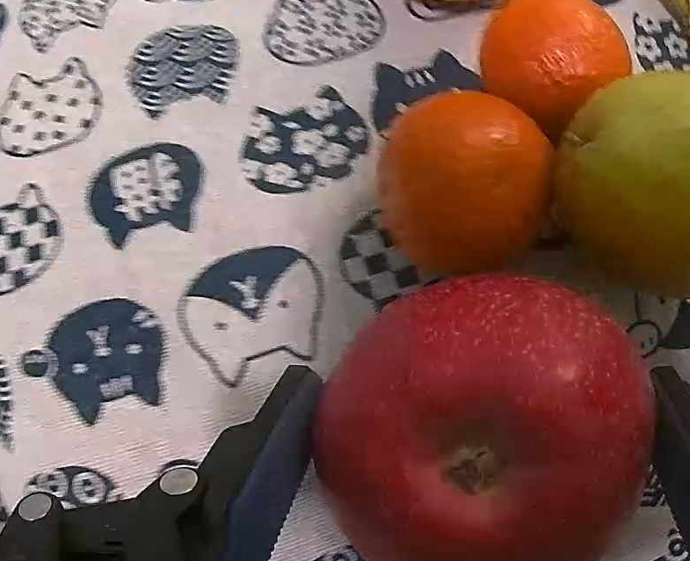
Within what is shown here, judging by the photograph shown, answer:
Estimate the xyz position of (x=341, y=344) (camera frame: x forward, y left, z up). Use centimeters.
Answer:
(15.4, 0.1, -1.8)

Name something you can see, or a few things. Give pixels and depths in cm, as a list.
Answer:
- red apple [486, 433]: 8.0 cm

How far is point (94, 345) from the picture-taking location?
0.486ft

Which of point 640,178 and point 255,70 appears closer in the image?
point 640,178

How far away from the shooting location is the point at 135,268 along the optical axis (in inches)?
6.09

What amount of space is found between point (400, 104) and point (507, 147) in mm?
59

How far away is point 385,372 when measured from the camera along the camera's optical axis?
0.293 ft

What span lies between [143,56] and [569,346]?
0.543 ft

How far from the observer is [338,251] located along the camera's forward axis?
0.159 m

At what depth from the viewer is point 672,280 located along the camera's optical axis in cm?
11.2

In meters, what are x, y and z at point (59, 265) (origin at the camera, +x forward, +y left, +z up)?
(0.152, 0.091, 0.003)

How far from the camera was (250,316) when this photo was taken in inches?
6.09

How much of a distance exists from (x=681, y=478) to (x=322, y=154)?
13.4cm

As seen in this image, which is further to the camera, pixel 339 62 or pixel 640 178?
pixel 339 62

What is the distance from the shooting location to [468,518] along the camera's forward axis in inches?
3.12

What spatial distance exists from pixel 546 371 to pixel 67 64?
185mm

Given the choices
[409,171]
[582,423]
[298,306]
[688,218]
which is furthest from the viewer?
[298,306]

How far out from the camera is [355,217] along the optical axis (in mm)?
161
